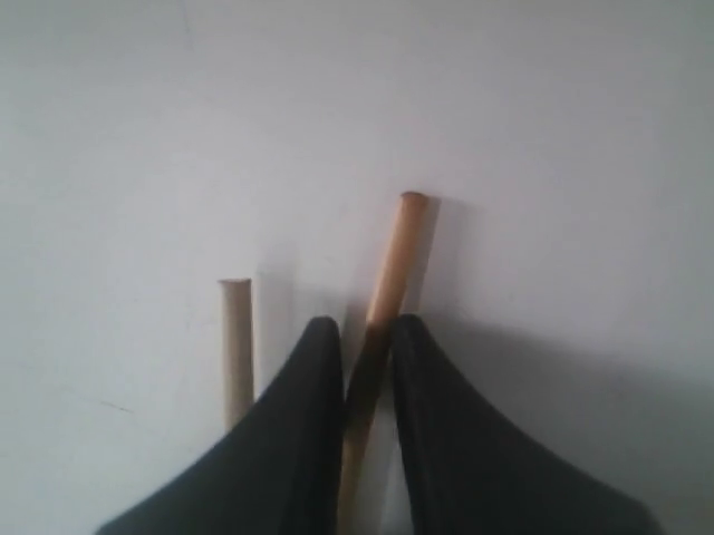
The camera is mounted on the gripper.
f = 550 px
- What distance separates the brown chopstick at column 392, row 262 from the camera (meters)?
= 0.124
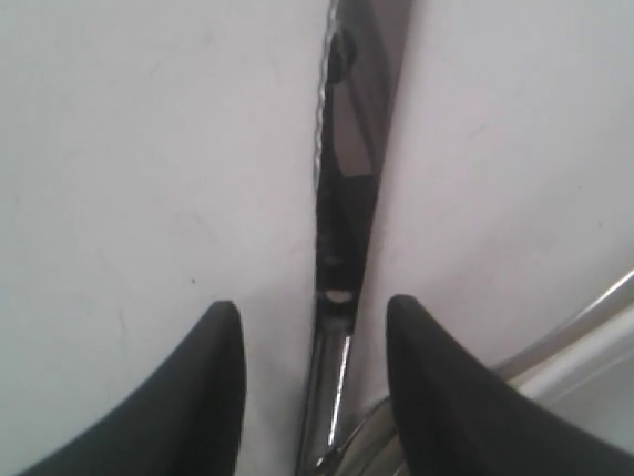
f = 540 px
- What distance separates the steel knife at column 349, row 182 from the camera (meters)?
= 0.129
